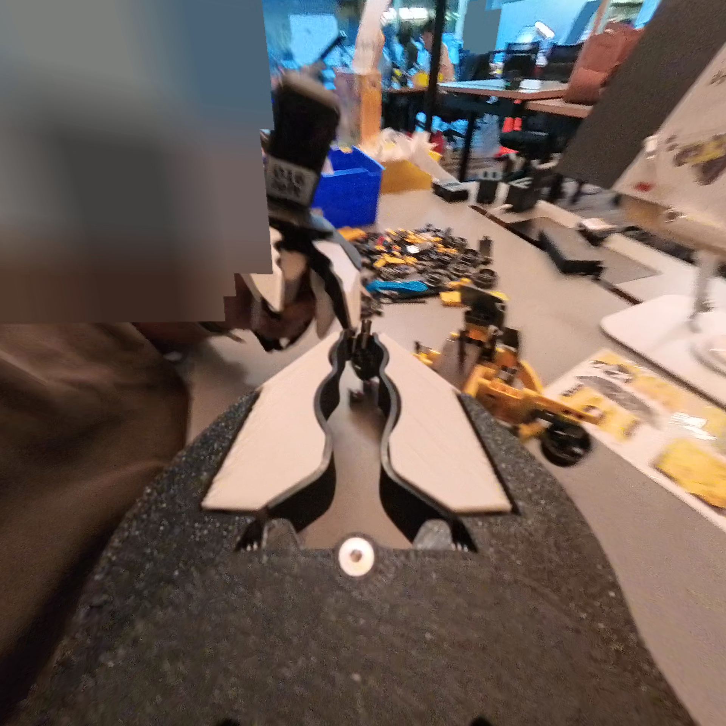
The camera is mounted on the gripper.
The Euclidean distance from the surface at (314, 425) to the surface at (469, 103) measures 3217 millimeters.
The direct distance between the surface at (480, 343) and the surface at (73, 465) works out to 322 millimeters.
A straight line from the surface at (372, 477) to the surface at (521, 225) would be 614 millimeters long.
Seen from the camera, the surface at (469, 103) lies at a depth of 2399 millimeters.
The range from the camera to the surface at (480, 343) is 259 millimeters.
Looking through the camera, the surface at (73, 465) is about 218 millimeters away.
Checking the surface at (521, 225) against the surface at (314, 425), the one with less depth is the surface at (314, 425).
